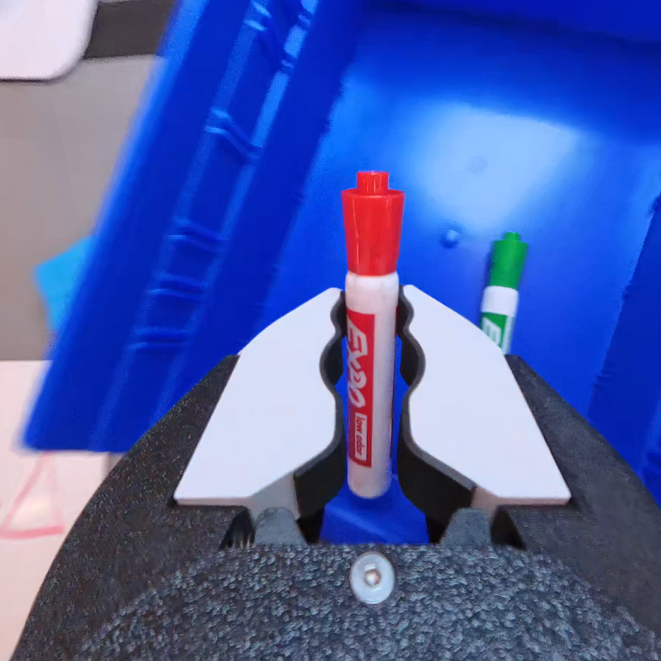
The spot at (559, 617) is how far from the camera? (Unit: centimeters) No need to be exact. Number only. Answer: 4
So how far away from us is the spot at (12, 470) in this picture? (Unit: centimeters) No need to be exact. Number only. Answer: 28
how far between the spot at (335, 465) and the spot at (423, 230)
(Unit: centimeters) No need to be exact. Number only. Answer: 16
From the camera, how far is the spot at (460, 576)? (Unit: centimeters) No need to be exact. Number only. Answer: 5
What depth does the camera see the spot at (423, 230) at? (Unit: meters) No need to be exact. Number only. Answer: 0.20
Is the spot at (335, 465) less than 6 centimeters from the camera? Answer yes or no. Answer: No.
